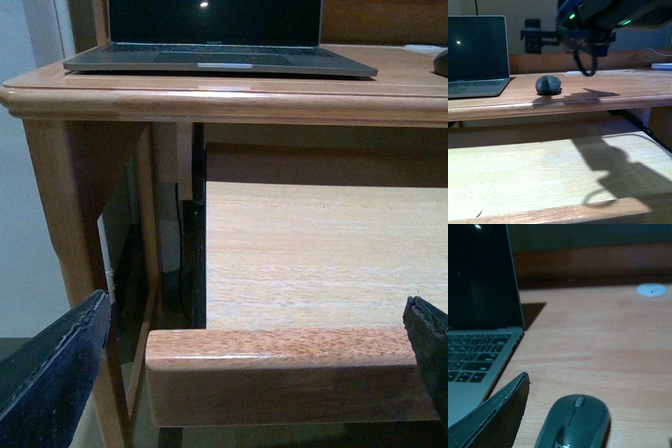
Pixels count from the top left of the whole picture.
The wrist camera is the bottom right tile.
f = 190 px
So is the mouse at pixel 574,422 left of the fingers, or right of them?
Left.
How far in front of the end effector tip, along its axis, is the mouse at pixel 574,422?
21 mm.
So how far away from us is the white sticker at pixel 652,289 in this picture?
440 mm.
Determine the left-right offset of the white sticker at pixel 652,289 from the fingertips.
143 mm right.
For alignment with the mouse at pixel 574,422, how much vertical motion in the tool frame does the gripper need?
66 mm down.
